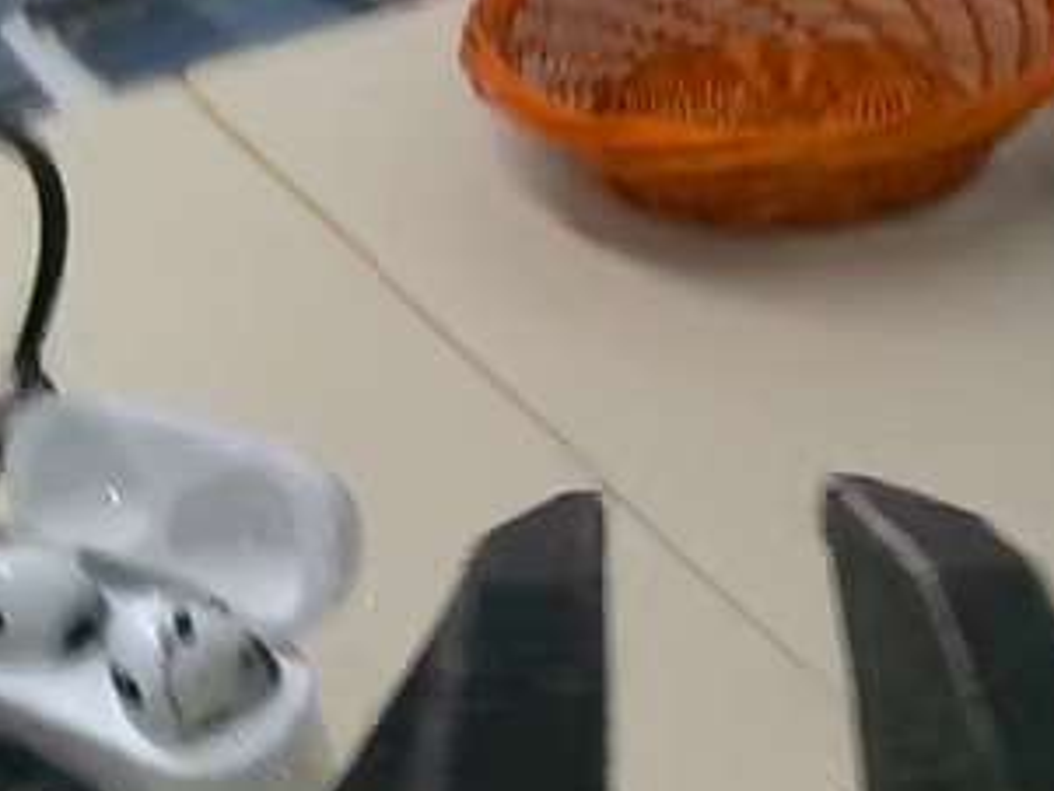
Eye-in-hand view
**Based on real dimensions, which is larger, the earbud or the lid?
a) the lid
b) the earbud**
a

**Horizontal position check: is the earbud right or left of the lid in the image?
a) left
b) right**
a

